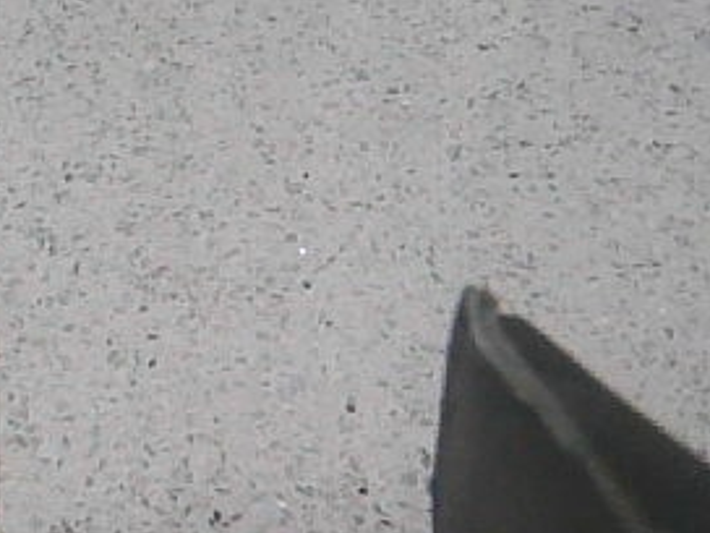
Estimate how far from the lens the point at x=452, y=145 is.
34.8 centimeters
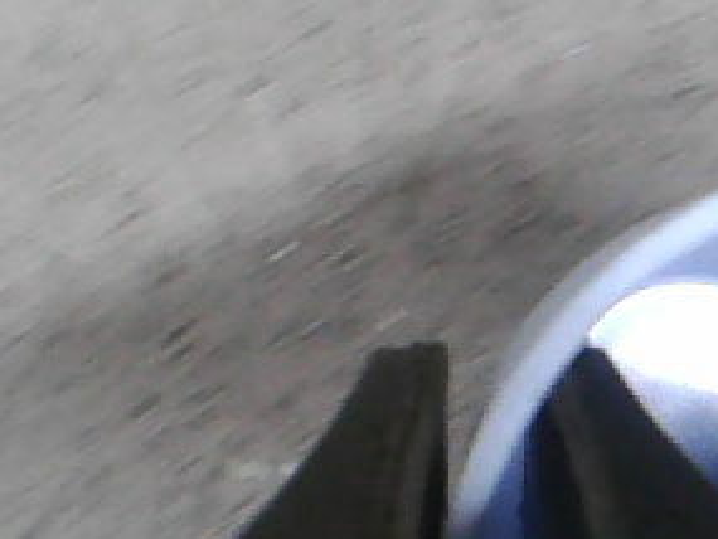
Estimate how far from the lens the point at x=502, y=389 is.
10.7 centimeters
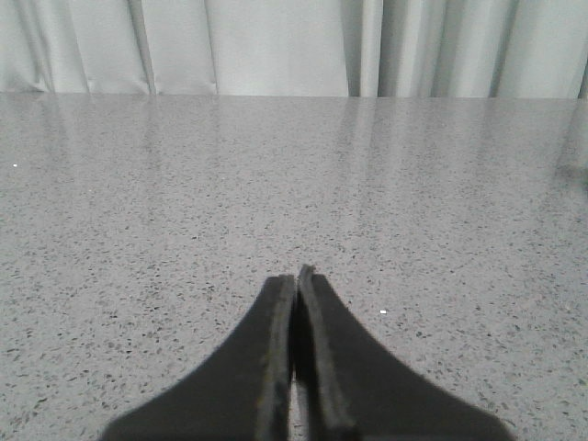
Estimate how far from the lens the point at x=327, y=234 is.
30.2 centimeters
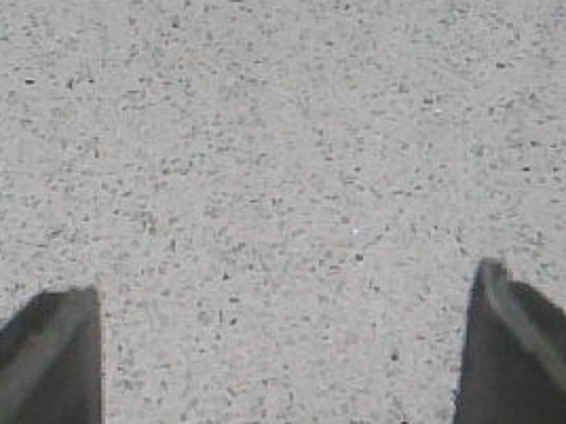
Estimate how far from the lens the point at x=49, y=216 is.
32.7 centimeters
